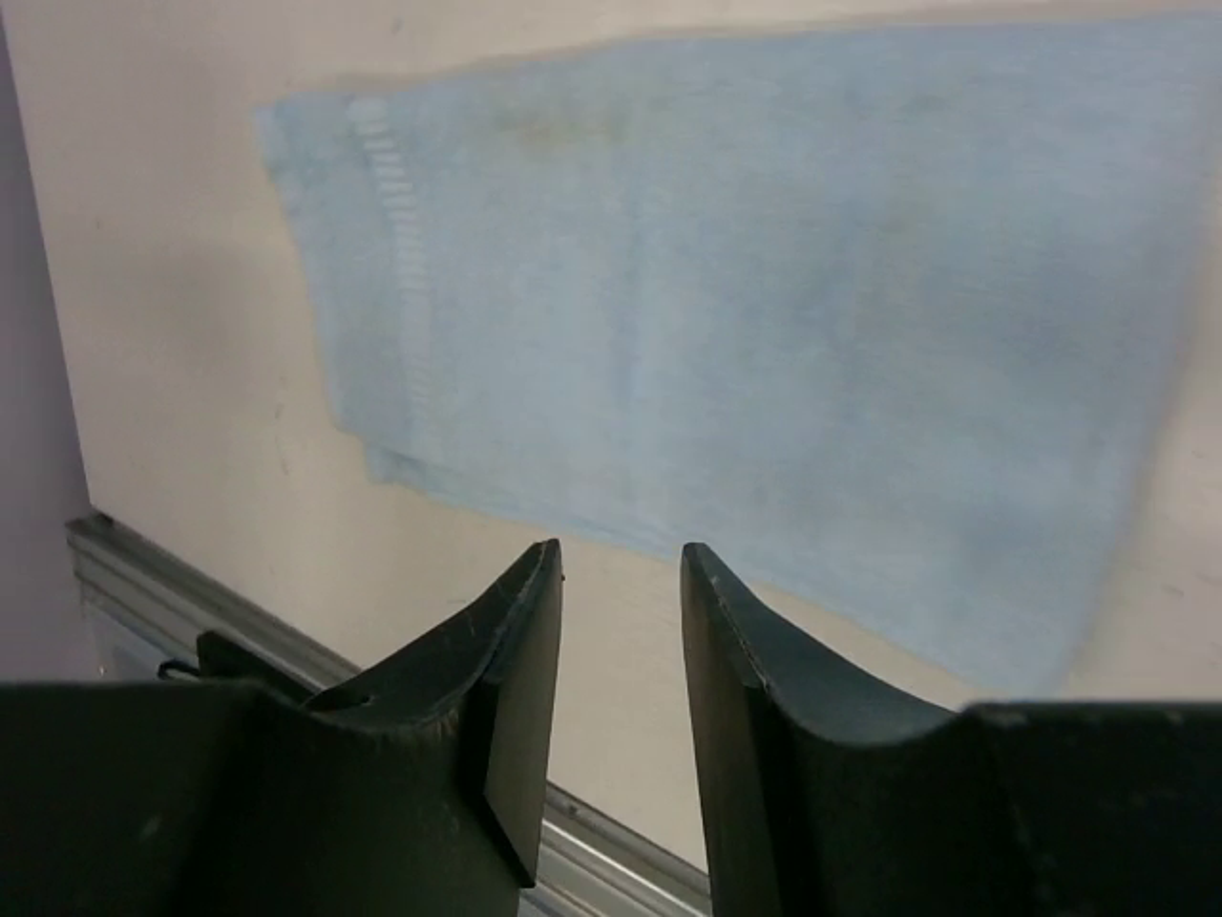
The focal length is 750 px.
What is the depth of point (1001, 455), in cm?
23.4
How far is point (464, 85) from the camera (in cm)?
29.6
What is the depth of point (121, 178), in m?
0.442
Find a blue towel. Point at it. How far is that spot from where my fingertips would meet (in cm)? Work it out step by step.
Where the fingertips would meet: at (619, 561), depth: about 14.9 cm
Blue towel: at (821, 306), depth: about 25.0 cm
Ahead = object depth - fingertip depth = 25.0 - 14.9 = 10.1 cm
Right of the fingertips: about 6.7 cm
Down from the fingertips: about -7.2 cm
Straight-line distance = sqrt(ahead^2 + right^2 + down^2) = sqrt(10.1^2 + 6.7^2 + (-7.2)^2) = 14.1 cm
